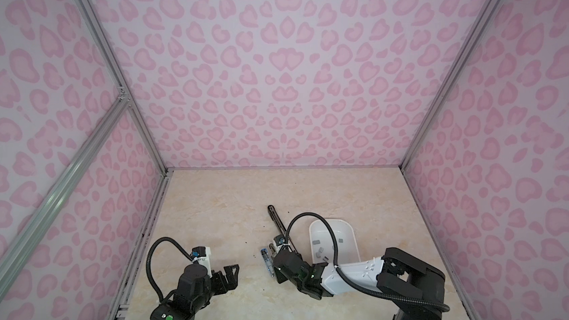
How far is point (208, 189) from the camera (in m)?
1.16
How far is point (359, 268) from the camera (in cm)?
54.9
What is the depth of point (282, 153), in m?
1.21
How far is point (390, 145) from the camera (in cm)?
117.5
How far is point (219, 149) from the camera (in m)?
1.18
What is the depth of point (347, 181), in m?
1.19
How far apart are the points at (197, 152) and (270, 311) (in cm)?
76.9
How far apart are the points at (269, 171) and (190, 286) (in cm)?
73.3
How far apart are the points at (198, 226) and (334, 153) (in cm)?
70.6
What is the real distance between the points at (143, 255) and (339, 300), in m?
0.74
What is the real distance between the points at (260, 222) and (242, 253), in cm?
15.3
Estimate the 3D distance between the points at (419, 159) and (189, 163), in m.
1.09
